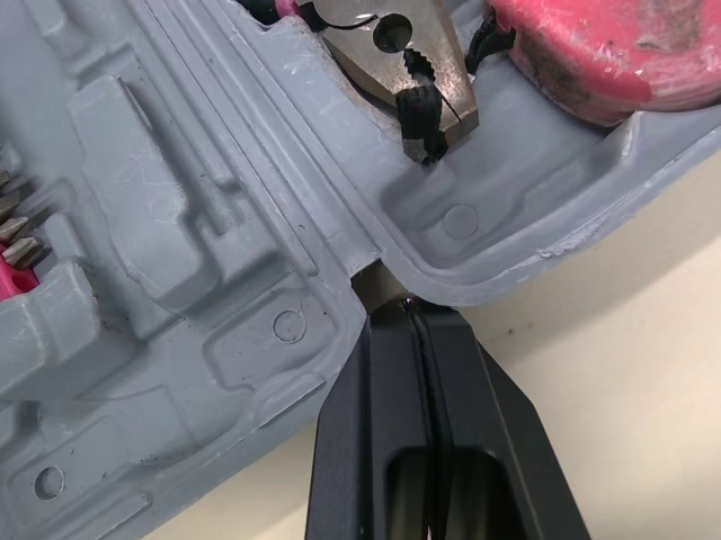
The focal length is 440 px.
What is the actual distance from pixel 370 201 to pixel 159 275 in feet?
0.16

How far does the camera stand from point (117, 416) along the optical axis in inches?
3.98

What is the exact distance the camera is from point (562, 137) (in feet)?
0.33

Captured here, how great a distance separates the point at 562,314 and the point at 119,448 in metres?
0.10

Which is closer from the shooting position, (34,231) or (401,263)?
(401,263)

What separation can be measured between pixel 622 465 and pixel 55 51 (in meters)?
0.18

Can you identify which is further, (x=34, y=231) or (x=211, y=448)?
(x=34, y=231)

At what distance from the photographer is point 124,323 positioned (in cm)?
10.4

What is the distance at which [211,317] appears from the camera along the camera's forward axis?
4.02 inches

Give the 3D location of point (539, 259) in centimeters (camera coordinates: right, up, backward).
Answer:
(3.3, 0.2, -8.4)

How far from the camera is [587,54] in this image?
0.09 meters

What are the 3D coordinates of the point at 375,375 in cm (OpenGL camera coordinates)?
(0.2, -1.7, -7.1)

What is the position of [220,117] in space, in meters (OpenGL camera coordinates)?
(-0.035, 0.037, -0.107)

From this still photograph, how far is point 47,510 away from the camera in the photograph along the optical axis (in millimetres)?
99

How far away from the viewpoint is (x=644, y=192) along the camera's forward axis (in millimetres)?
81

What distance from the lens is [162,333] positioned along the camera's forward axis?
0.10m

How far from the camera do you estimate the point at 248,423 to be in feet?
0.28

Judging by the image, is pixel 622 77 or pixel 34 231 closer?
pixel 622 77

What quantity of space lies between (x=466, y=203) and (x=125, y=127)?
0.09 m

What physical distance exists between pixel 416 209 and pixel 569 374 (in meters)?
0.05
